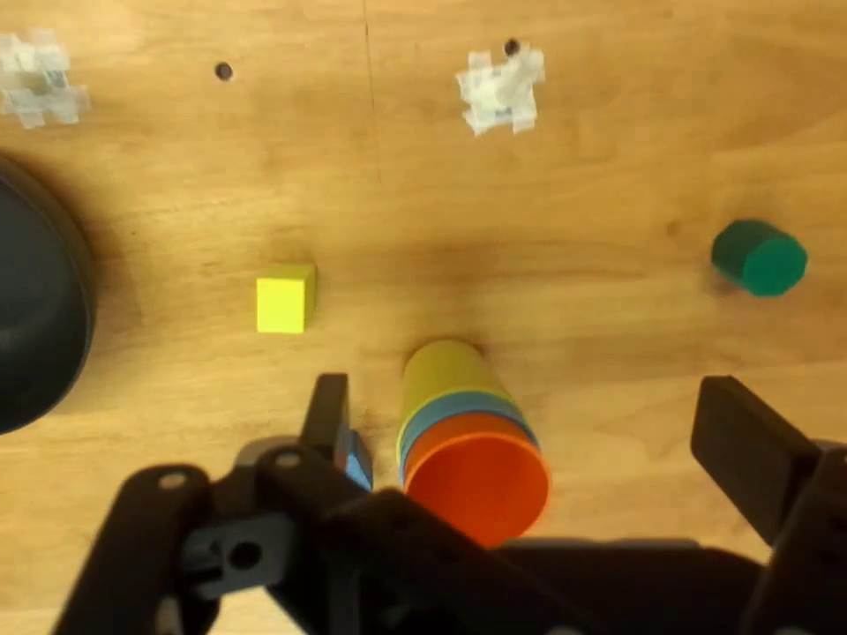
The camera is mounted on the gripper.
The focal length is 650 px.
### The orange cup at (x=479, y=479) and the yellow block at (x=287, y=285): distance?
0.155 m

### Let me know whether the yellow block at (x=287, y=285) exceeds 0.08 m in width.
no

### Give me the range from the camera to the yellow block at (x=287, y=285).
0.377 m

